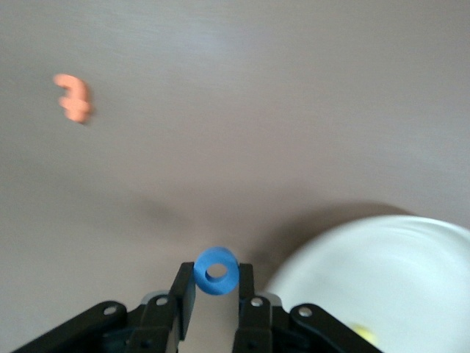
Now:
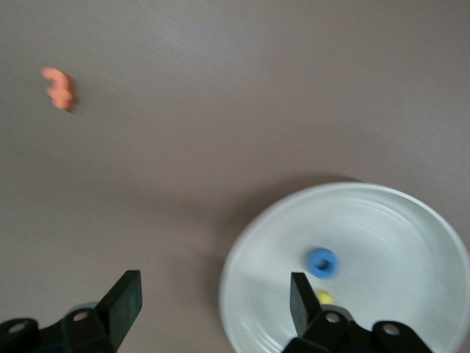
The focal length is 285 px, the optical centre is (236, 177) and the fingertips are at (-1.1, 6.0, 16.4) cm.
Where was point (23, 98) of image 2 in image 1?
[30, 108]
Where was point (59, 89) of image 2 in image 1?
[74, 98]
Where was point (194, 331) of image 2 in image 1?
out of view
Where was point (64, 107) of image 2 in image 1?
[79, 120]
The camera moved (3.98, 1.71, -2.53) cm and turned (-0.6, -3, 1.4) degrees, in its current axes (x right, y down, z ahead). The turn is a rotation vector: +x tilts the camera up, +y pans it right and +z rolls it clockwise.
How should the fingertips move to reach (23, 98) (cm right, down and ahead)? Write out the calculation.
Same point in image 1: (30, 108)
Lens distortion: small
Corrected for the turn = (30, 108) rotated by (0.6, 3, -1.4) degrees = (50, 112)
Disparity in x = 50 - 23 = 27 px
Pixels from centre = 50 - 236 = -186 px
Depth = (focal length * move right - pixels from centre * move ahead) / disparity = (285 * 3.98 - (-186) * (-2.53)) / 27 = (1134.3 - 470.58) / 27 = 663.72 / 27 = 24.6 cm
Right of the camera ≈ -18.7 cm
Down from the camera ≈ -6.9 cm
From the fingertips = (right, down, depth) - fingertips = (-18.7, -6.9, 24.6) - (-1.1, 6.0, 16.4) = (-17.6, -12.9, 8.2) cm
Between the fingers? no
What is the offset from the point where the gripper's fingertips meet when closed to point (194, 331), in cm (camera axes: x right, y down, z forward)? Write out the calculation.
Same point in image 1: out of view, so can't triangulate
Estimated depth ≈ 26.9 cm
Right of the camera ≈ -4.1 cm
Down from the camera ≈ 14.6 cm
From the fingertips = (right, down, depth) - fingertips = (-4.1, 14.6, 26.9) - (-1.1, 6.0, 16.4) = (-3.0, 8.6, 10.5) cm
Between the fingers? no
